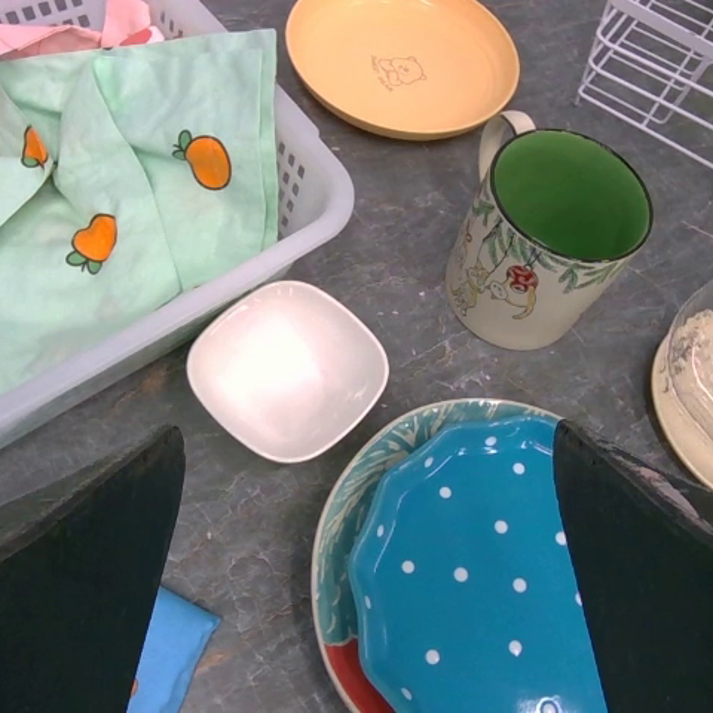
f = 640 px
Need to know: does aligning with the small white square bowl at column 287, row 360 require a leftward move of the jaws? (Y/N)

Y

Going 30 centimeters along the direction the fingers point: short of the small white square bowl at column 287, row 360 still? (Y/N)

N

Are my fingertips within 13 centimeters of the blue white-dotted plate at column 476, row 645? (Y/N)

N

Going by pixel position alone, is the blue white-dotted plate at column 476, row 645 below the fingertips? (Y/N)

Y

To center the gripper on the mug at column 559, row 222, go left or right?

right

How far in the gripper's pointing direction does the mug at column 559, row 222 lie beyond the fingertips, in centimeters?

27.3 centimeters

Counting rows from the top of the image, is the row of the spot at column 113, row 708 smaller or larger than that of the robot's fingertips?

larger

